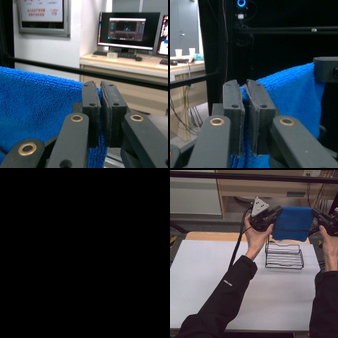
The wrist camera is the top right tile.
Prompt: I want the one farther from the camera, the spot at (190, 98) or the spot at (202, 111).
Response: The spot at (202, 111).

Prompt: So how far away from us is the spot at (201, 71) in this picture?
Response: Approximately 1.52 m.

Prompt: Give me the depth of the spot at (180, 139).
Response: Approximately 1.58 m.

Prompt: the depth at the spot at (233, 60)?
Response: Approximately 1.35 m.

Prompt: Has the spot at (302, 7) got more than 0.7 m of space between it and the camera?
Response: Yep.

